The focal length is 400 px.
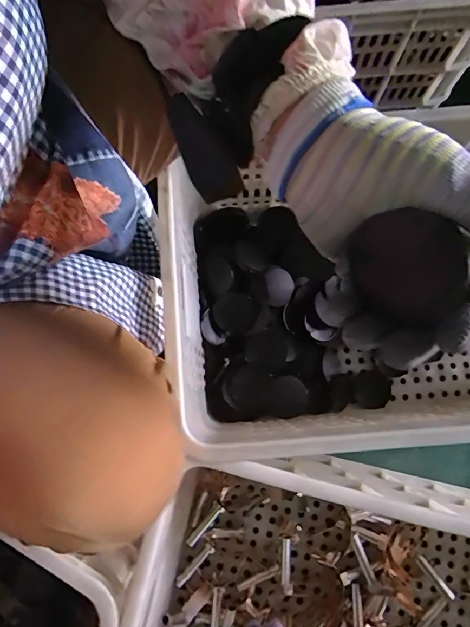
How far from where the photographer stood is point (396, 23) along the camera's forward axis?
20.30 inches

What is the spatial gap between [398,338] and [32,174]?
0.918 feet

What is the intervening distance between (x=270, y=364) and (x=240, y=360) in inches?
1.74

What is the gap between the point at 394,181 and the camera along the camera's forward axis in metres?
0.184

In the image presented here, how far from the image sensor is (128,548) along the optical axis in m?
0.459

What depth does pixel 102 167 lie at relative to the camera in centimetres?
34.5

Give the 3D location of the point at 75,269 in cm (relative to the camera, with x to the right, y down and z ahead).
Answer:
(-14.4, -3.9, 36.0)

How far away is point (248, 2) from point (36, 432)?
27.0 cm

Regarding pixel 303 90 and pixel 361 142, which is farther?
pixel 303 90

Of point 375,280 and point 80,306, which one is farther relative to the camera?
point 80,306

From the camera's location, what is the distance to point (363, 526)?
0.600m

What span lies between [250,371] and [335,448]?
0.209 metres

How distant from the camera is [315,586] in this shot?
59.3 centimetres

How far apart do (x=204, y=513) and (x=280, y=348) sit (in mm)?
280

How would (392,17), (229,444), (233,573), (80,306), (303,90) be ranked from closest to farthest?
(303,90) → (80,306) → (229,444) → (392,17) → (233,573)

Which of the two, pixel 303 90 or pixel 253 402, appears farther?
pixel 253 402

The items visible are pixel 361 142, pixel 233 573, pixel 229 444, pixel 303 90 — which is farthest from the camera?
pixel 233 573

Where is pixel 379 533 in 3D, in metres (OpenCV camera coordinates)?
(0.215, 0.327, 0.590)

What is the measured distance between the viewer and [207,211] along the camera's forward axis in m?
0.603

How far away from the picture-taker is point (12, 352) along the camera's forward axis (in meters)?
0.278

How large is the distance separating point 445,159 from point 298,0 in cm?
12.9

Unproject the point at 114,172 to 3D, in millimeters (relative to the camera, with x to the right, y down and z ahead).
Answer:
(-107, -125, 354)

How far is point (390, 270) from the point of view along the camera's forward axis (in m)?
0.210
